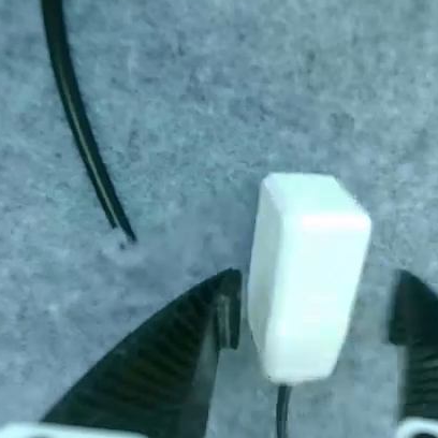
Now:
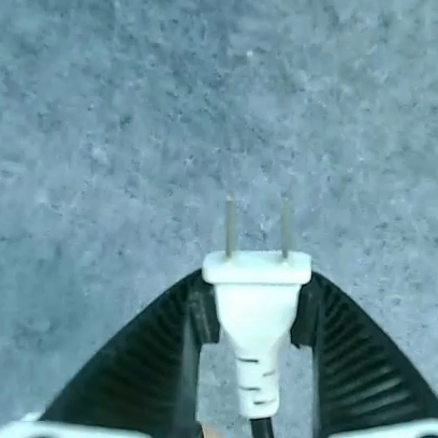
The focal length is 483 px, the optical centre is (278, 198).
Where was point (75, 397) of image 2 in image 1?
on the gripper
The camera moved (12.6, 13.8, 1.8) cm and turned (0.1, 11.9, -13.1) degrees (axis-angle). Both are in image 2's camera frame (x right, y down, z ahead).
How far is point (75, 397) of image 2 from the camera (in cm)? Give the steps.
Match in image 1: it moves with the camera, so can't triangulate
Depth by eye: about 8.4 cm
